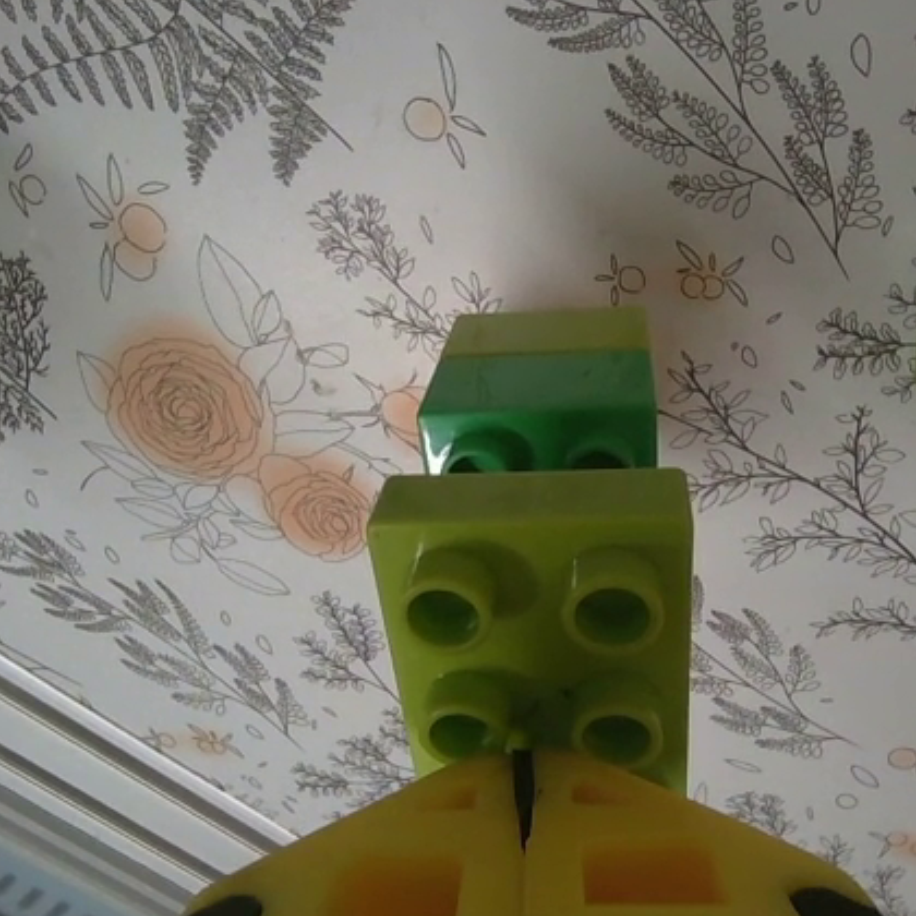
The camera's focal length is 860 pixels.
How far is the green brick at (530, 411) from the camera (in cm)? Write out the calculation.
True size: about 3.0 cm
Endpoints: (419, 415), (654, 408)
Size in pixels = sqrt((654 - 419)^2 + (415 - 408)^2) = 235 px
Distance = focal length * true size / size in pixels = 860 * 3.0 / 235 = 11.0 cm
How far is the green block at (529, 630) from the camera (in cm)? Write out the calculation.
True size: about 3.2 cm
Endpoints: (387, 630), (688, 630)
Size in pixels = 688 - 387 = 301 px
Distance = focal length * true size / size in pixels = 860 * 3.2 / 301 = 9.1 cm
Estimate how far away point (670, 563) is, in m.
0.09
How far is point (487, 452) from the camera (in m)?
0.11
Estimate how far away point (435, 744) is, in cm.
9.4
